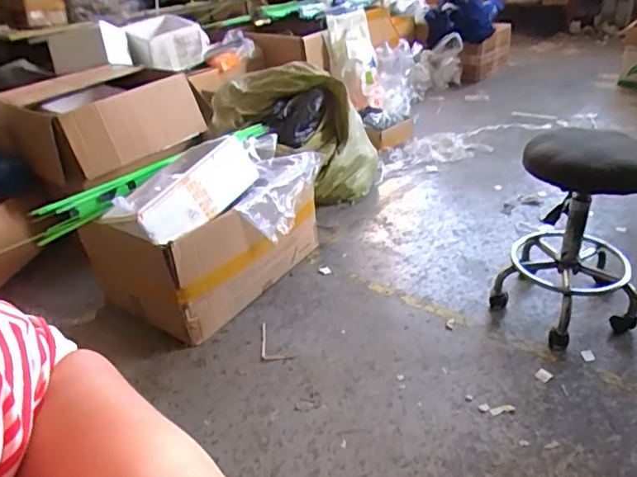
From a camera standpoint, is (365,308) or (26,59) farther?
(26,59)

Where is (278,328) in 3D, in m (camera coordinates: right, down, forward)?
(-0.120, 0.270, 1.576)

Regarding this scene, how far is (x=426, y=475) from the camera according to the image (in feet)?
3.670

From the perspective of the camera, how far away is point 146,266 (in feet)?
4.638

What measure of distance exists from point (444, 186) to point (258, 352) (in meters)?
1.196

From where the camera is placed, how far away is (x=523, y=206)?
2.049m

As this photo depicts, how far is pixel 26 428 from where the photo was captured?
0.262m

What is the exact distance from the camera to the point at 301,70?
2120 millimetres

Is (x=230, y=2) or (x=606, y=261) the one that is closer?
(x=606, y=261)

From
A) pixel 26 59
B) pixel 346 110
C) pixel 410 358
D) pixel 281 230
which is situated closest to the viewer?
pixel 410 358

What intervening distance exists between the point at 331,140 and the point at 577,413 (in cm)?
128.5

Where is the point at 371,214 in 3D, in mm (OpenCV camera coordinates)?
(205, -91, 2039)

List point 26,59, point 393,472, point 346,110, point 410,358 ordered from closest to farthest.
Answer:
point 393,472 < point 410,358 < point 346,110 < point 26,59

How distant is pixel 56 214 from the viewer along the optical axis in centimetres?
141.8

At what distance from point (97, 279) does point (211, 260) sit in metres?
0.397

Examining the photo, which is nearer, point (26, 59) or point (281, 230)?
point (281, 230)

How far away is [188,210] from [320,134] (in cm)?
81.2

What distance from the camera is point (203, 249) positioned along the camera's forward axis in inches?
54.47

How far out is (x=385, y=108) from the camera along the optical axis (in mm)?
2648

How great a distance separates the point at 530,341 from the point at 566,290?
17.3cm

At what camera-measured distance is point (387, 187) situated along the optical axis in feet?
7.380

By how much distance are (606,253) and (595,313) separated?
198 mm

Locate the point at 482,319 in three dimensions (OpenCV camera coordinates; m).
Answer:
(0.476, 0.236, 1.512)
